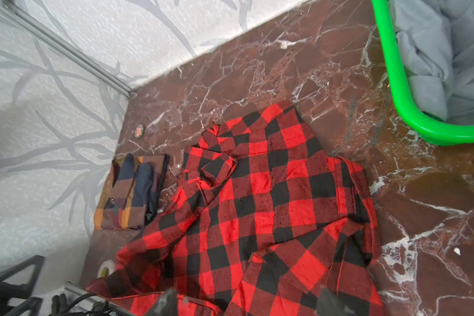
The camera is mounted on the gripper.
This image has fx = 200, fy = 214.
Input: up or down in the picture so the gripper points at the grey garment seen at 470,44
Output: Up
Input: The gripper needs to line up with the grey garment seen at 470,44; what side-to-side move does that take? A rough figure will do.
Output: Right: 30 centimetres
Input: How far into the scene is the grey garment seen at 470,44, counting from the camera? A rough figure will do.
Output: Approximately 27 centimetres
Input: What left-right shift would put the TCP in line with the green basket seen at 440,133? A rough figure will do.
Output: Right: 21 centimetres
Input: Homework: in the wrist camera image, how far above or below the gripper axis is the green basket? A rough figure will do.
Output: Up: 3 centimetres
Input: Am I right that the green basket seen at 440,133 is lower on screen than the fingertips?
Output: No
